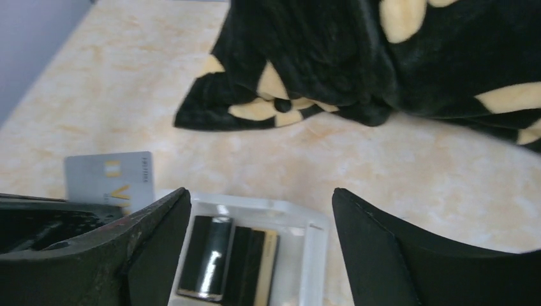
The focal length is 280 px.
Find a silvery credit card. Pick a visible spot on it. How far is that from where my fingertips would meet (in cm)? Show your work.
Where the fingertips would meet: pixel (263, 193), depth ≈ 14.9 cm
Silvery credit card: pixel (110, 180), depth ≈ 18.5 cm
Ahead = object depth - fingertip depth = 18.5 - 14.9 = 3.6 cm
Right of the fingertips ≈ -10.4 cm
Down from the fingertips ≈ -0.3 cm
Straight-line distance = √(ahead² + right² + down²) = √(3.6² + (-10.4)² + (-0.3)²) = 11.0 cm
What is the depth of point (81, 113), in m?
0.481
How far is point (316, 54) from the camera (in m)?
0.304
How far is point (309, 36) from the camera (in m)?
0.291
